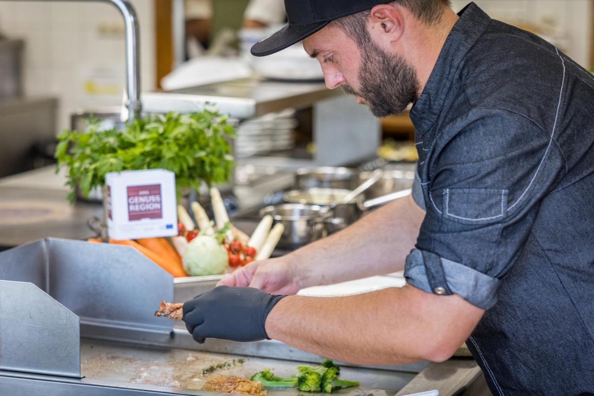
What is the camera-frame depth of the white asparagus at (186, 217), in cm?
217.2
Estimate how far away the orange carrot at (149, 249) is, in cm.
193.9
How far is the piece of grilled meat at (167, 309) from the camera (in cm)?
153.1
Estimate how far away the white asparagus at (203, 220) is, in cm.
219.3
